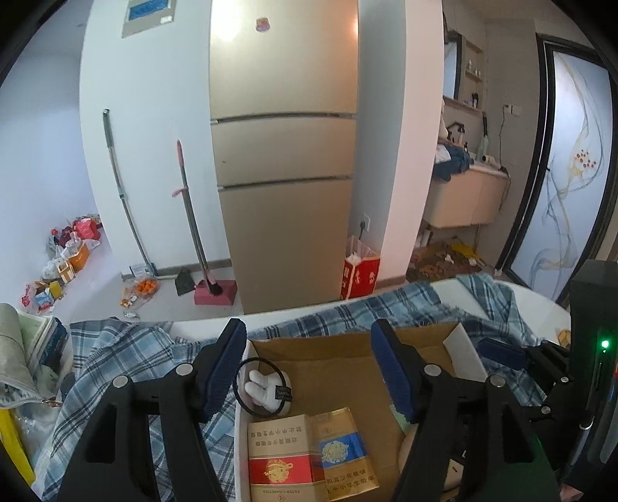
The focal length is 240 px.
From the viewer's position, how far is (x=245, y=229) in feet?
2.989

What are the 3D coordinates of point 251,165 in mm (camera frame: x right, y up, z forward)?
(-205, 337, 778)

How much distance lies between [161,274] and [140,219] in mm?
436

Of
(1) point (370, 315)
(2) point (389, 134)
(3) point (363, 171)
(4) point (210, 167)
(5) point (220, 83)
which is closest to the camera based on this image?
(1) point (370, 315)

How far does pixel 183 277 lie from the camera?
144.5 centimetres

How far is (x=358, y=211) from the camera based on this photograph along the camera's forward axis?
57.48 inches

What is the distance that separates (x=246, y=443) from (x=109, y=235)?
1.697 metres

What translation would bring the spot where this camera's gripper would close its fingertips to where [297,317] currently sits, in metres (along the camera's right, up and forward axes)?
(-0.015, -0.041, 0.178)

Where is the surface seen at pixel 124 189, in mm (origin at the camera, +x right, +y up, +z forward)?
(-1120, 433, 1075)

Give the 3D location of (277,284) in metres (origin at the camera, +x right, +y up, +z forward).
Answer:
(-0.150, -0.112, 1.123)

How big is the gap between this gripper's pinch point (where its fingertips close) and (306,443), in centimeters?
10.2

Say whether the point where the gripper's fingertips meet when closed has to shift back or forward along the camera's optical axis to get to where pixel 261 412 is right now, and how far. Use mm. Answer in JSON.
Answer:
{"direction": "forward", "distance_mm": 51}

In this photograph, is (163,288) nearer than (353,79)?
No

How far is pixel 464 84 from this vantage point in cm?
113.0

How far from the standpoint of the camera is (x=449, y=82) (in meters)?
1.177

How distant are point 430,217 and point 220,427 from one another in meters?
1.441

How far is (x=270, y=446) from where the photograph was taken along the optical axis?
14.1cm

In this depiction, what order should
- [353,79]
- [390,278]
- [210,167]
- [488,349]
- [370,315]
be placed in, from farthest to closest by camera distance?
[390,278], [210,167], [353,79], [370,315], [488,349]

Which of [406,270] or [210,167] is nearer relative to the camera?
[210,167]

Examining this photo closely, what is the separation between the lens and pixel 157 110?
89.6 cm

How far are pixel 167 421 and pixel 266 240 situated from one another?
93.8cm

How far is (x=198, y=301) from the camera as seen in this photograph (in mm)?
1256

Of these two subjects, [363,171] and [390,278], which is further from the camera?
[390,278]

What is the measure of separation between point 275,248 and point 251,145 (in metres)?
0.441

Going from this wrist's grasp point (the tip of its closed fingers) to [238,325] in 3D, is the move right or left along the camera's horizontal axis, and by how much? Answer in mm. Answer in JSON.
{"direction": "left", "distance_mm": 33}

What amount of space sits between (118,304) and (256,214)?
122.1cm

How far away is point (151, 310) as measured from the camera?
1211 millimetres
